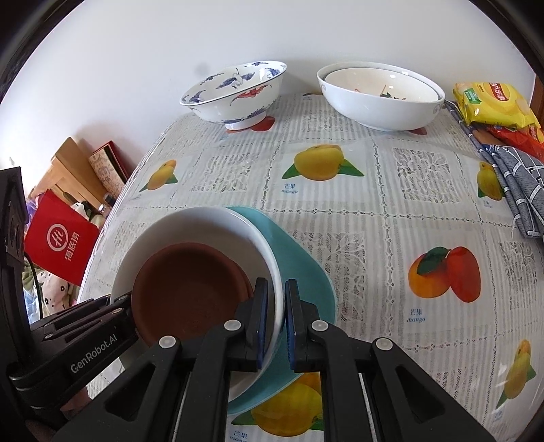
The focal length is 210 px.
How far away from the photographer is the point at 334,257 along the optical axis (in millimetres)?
171

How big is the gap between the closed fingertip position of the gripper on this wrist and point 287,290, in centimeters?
3.2

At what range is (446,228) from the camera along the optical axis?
156mm

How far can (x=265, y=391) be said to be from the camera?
0.296ft

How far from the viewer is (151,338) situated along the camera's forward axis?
92 mm

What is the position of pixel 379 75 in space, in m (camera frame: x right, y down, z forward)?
(0.184, -0.281, 0.262)

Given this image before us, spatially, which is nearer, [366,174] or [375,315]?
[375,315]

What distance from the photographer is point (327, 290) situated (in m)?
0.12

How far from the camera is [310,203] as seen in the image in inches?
8.06

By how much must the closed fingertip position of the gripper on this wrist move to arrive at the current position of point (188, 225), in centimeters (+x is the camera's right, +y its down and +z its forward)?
(-6.3, -4.1, 1.0)

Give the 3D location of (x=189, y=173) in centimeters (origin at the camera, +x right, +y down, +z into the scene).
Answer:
(-12.7, -8.5, 27.7)

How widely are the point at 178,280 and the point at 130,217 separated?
22.6 centimetres

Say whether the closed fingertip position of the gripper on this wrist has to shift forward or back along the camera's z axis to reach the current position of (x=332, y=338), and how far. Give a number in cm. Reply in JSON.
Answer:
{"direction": "back", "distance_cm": 6.1}

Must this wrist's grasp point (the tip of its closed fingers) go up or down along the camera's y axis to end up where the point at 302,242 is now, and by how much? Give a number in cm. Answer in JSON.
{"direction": "up", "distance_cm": 2.7}

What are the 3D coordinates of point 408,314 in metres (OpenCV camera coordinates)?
(0.104, 0.065, 0.132)

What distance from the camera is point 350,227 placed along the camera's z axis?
0.595ft

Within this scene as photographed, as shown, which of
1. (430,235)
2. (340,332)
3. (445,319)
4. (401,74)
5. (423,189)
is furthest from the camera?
(401,74)

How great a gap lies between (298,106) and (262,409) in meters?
0.41

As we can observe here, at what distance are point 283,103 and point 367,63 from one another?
0.18m

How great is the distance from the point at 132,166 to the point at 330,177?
70.1cm

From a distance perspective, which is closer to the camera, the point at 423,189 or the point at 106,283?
the point at 423,189

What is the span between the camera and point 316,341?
71 millimetres

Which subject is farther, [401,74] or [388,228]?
[401,74]

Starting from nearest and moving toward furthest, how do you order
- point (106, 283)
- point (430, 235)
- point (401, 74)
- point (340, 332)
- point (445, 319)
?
point (340, 332), point (445, 319), point (430, 235), point (106, 283), point (401, 74)

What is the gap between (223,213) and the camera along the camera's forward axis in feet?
0.42

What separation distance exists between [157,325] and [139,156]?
0.67 metres

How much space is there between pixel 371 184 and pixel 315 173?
62mm
